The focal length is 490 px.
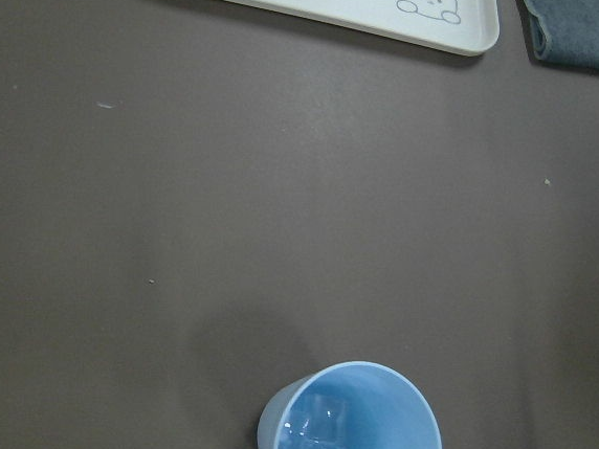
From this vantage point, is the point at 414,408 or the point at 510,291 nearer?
the point at 414,408

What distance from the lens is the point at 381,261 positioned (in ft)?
1.081

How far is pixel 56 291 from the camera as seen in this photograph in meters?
0.266

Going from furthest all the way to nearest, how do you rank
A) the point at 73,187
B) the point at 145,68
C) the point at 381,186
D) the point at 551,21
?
1. the point at 551,21
2. the point at 381,186
3. the point at 145,68
4. the point at 73,187

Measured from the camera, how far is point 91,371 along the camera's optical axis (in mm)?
259

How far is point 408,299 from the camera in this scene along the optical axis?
326 mm

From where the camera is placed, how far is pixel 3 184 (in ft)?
0.899

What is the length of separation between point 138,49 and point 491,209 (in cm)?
27.6

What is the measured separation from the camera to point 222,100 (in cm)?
33.0

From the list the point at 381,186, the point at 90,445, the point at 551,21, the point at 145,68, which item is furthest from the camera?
the point at 551,21

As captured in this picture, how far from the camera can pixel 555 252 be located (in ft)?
1.230

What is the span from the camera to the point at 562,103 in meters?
0.426

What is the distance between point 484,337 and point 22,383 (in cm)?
28.3

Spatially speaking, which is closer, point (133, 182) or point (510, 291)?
point (133, 182)

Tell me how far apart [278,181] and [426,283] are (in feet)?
0.403

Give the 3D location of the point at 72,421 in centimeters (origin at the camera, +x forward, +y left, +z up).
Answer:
(25.0, 11.8, -10.2)

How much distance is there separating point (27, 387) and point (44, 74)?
18.5cm

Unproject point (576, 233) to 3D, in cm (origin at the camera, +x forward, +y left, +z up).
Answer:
(38.6, -21.8, -0.7)

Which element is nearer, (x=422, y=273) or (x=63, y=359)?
(x=63, y=359)

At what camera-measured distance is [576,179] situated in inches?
15.90

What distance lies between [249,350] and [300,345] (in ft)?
0.102

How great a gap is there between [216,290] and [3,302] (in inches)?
4.45

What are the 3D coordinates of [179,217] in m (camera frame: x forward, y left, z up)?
(0.298, 0.074, 0.004)
